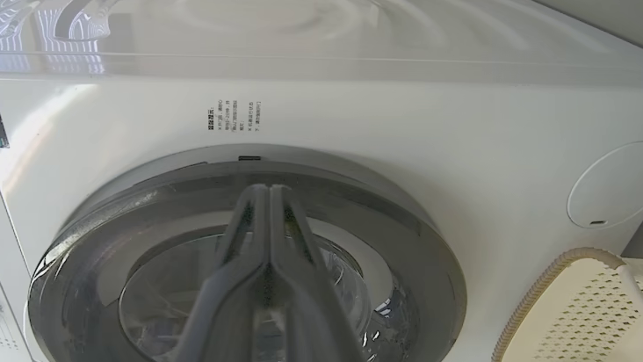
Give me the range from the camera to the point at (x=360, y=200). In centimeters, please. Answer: 37
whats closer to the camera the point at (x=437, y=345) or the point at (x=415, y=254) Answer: point at (x=415, y=254)
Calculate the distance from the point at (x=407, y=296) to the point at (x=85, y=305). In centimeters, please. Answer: 32
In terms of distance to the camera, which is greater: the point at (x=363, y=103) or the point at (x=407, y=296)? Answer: point at (x=407, y=296)
